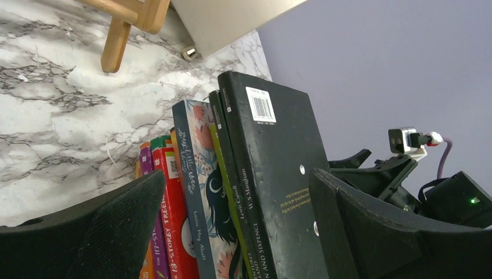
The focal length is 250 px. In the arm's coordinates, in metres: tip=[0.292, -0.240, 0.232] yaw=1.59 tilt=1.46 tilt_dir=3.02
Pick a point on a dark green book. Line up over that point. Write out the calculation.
Dark green book: pixel (224, 155)
Spot straight below the gripper: (73, 222)
Gap right in the image ≈ 0.037 m
Gap up in the image ≈ 0.040 m
Image right, in the arm's axes = (cos(yaw), sin(yaw)) = (cos(1.59), sin(1.59)) = (-0.019, 1.000)
Image up, in the arm's axes = (-sin(yaw), cos(yaw)) = (-1.000, -0.019)
Move = gap right × image right + gap up × image up = 0.037 × (-0.019, 1.000) + 0.040 × (-1.000, -0.019) = (-0.041, 0.036) m
Goal = tip + move = (0.292, -0.240) + (-0.041, 0.036) = (0.251, -0.204) m
Length of the move = √((-0.041)² + 0.036²) = 0.055 m
Lined up already (within 0.02 m)? 0.055 ≥ 0.02, so no
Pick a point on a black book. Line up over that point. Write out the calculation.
Black book: pixel (272, 126)
Spot straight below the gripper: (73, 222)
Gap right in the image ≈ 0.064 m
Gap up in the image ≈ 0.072 m
Image right, in the arm's axes = (cos(yaw), sin(yaw)) = (cos(1.59), sin(1.59)) = (-0.019, 1.000)
Image up, in the arm's axes = (-sin(yaw), cos(yaw)) = (-1.000, -0.019)
Move = gap right × image right + gap up × image up = 0.064 × (-0.019, 1.000) + 0.072 × (-1.000, -0.019) = (-0.073, 0.063) m
Goal = tip + move = (0.292, -0.240) + (-0.073, 0.063) = (0.219, -0.177) m
Length of the move = √((-0.073)² + 0.063²) = 0.096 m
Lined up already (within 0.02 m)? 0.096 ≥ 0.02, so no
